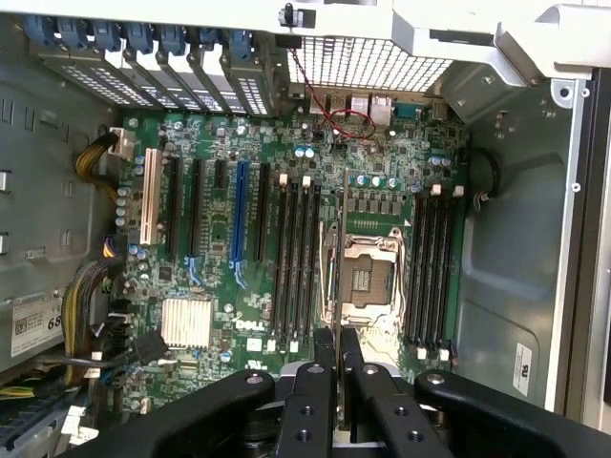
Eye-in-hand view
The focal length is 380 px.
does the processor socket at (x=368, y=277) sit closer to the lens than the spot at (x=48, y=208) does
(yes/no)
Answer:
No.
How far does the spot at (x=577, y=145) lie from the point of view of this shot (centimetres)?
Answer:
19.7 cm.
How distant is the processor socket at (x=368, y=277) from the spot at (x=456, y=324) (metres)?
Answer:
0.092 m.
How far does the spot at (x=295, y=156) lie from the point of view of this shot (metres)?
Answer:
0.345 m.
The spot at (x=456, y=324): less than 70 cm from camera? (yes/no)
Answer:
Yes.
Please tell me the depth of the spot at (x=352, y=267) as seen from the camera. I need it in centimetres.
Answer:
34.5 cm.
